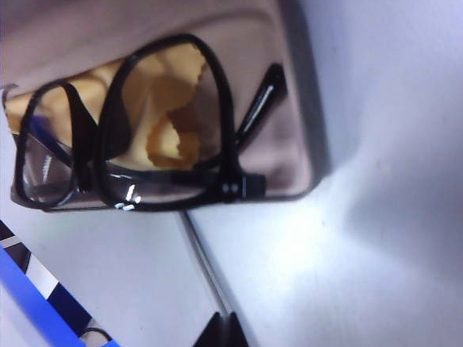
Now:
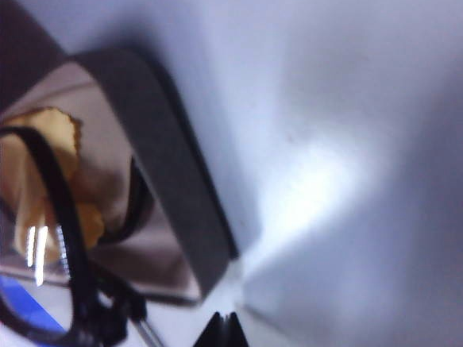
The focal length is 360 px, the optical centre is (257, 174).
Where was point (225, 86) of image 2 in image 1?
[331, 123]
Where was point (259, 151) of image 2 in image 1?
[348, 170]
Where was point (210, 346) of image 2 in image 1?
on the gripper
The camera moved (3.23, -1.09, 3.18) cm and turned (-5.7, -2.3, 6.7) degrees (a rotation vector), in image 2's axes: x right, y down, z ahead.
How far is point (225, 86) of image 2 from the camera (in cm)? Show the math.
Same point in image 1: (331, 123)
Lens distortion: small
Without the rotation = (331, 123) rotated by (5.7, 2.3, -6.7) degrees = (339, 76)
Parallax in x = 339 - 225 = 114 px
Pixels from centre = 339 - 257 = 82 px
Depth = (focal length * move right - pixels from centre * move ahead) / parallax = (360 * 3.23 - 82 * 3.18) / 114 = (1162.8 - 260.76) / 114 = 902.04 / 114 = 7.9 cm
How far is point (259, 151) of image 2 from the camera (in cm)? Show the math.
Same point in image 1: (348, 170)
Lens distortion: small
Without the rotation = (348, 170) rotated by (5.7, 2.3, -6.7) degrees = (361, 122)
Parallax in x = 361 - 259 = 102 px
Pixels from centre = 361 - 257 = 104 px
Depth = (focal length * move right - pixels from centre * move ahead) / parallax = (360 * 3.23 - 104 * 3.18) / 102 = (1162.8 - 330.72) / 102 = 832.08 / 102 = 8.2 cm
